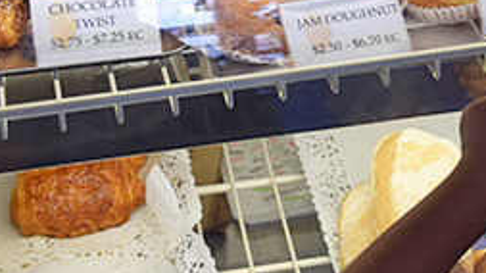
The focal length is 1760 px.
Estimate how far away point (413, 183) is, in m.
1.43
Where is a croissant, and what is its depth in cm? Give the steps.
Location: (77, 197)
Opposite edges: (10, 212), (143, 183)
Size in pixels = √((143 − 10)² + (212 − 183)²) = 136 px
Physical size ≈ 11.2 cm
Distance from the camera = focal length × physical size ÷ size in pixels = 1760 × 11.2 ÷ 136 = 144.9 cm
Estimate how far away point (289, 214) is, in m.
1.54
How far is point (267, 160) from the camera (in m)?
1.59
